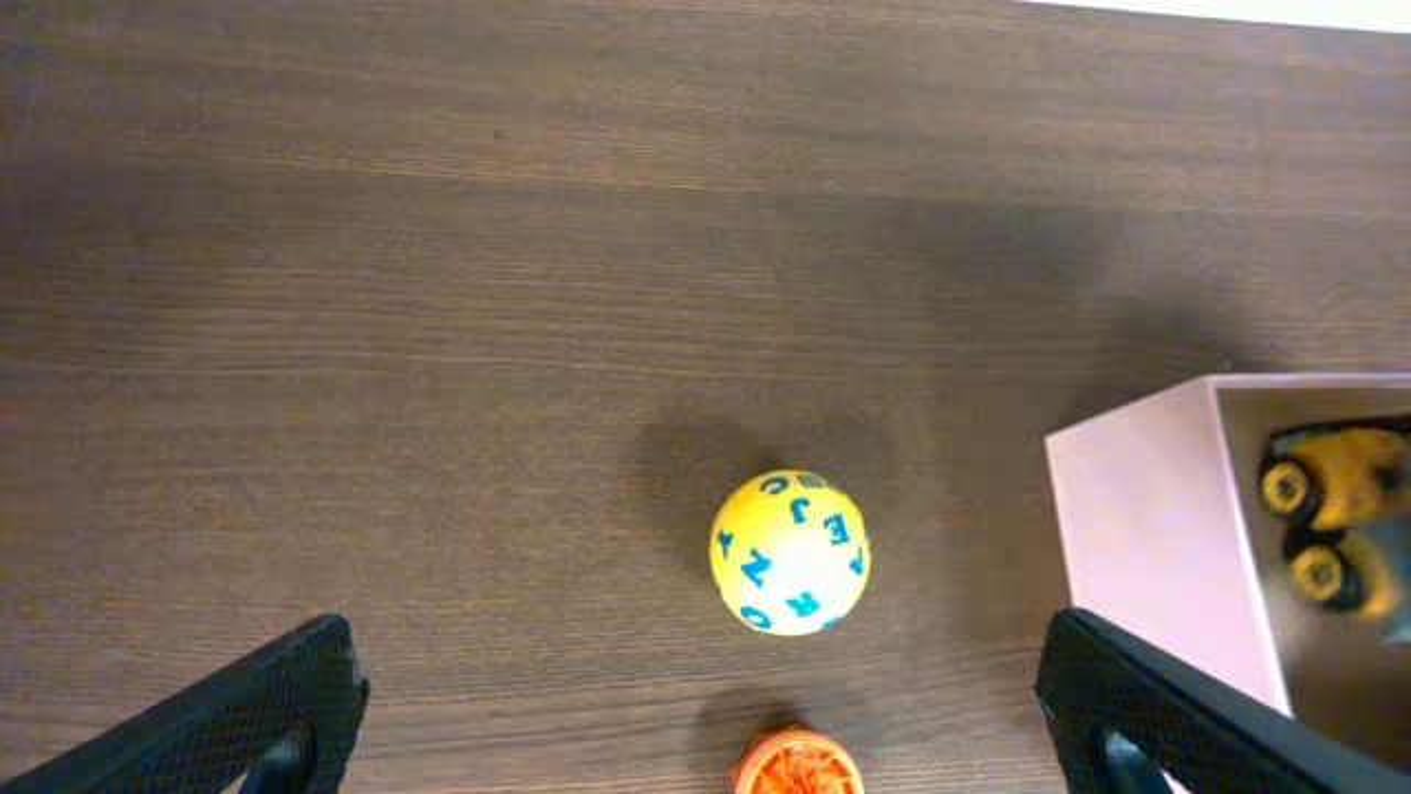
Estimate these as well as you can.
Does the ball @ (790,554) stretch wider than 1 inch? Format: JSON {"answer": true}
